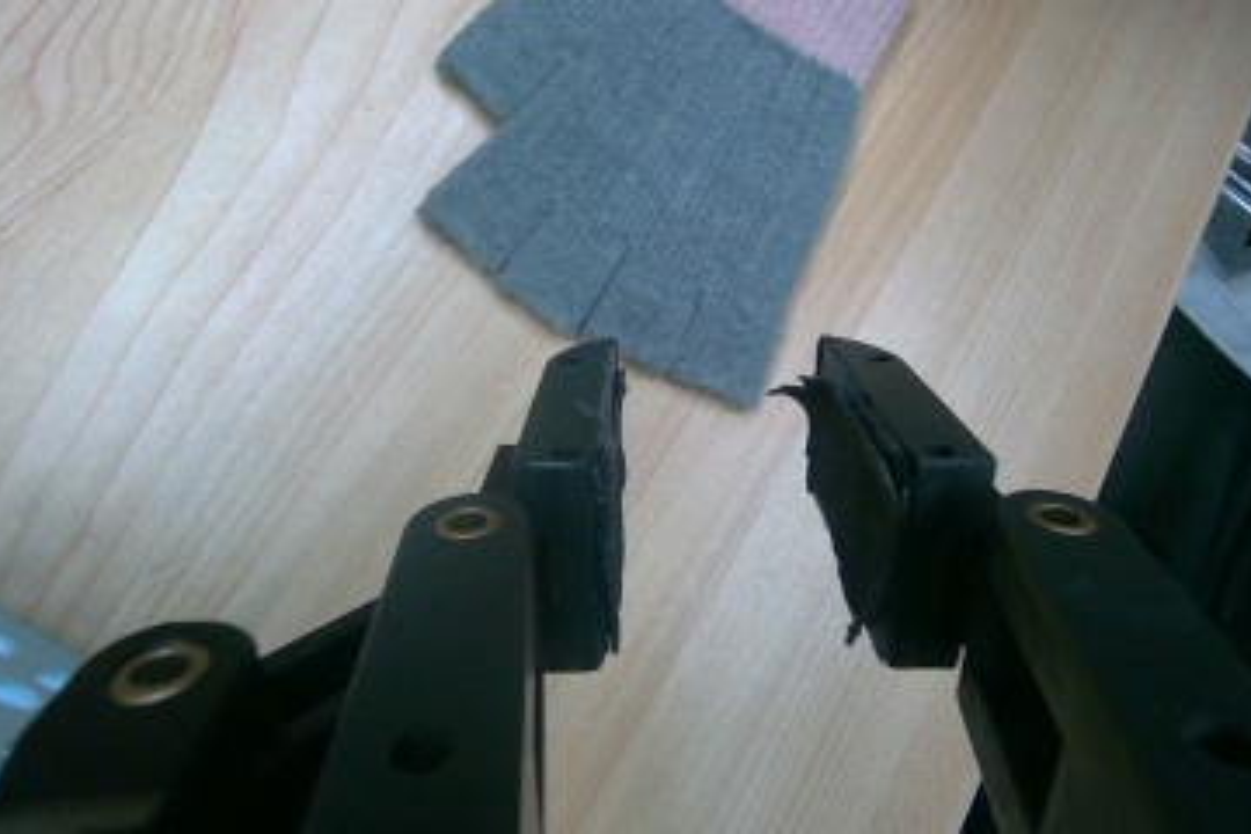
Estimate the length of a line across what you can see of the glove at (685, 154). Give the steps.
Real size: about 11.1 cm
Opposite edges: (440, 64), (828, 208)
Size in the image = sqrt((828 - 440)^2 + (208 - 64)^2) = 414 px
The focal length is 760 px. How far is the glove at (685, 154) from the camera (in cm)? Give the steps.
Depth = focal length * real size / size in the image = 760 * 11.1 / 414 = 20.4 cm
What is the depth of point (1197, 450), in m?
0.23
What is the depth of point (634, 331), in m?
0.19
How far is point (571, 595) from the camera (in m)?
0.09
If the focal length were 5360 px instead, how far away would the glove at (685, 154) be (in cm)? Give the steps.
Depth = focal length * real size / size in the image = 5360 * 11.1 / 414 = 143.7 cm
